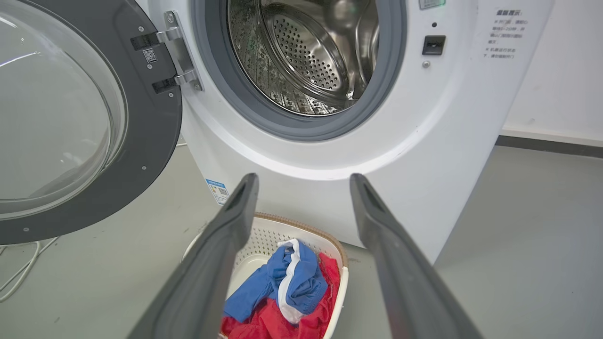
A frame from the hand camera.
Q1. Estimate the distance from the camera to point 116,224.
A1. Around 78.3cm.

Q2. Compare the depth of point 151,161 and the steel drum @ 305,56. Which is farther?
A2. It would be the steel drum @ 305,56.

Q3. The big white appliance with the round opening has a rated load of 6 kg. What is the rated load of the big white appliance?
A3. Its rated load is 6 kg.

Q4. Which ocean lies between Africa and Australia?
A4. The Indian Ocean

Q5. Am I right that point 71,115 is closer to the camera than point 546,247, or not? Write 1 for yes and 0 for no.
A5. 1

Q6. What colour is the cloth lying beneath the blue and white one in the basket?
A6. Red

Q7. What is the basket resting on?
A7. It is resting on a smooth, plain grey floor.

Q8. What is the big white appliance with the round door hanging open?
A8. It is a front-loading washing machine.

